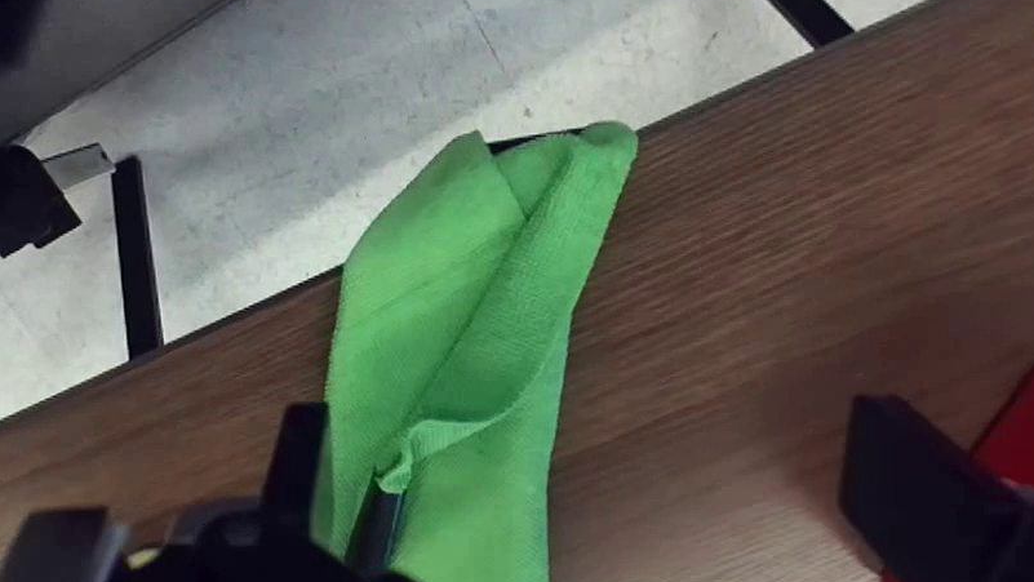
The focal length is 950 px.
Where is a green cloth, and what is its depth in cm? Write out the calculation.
Position in the image: (469, 262)
Opposite edges: (332, 346), (561, 386)
Apparent size = sqrt((561 - 332)^2 + (386 - 346)^2) = 232 px
Actual size ≈ 8.6 cm
Distance = focal length * actual size / apparent size = 950 * 8.6 / 232 = 35.2 cm
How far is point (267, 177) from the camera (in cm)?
100.7
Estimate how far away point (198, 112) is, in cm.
98.2
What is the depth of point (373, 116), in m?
0.988
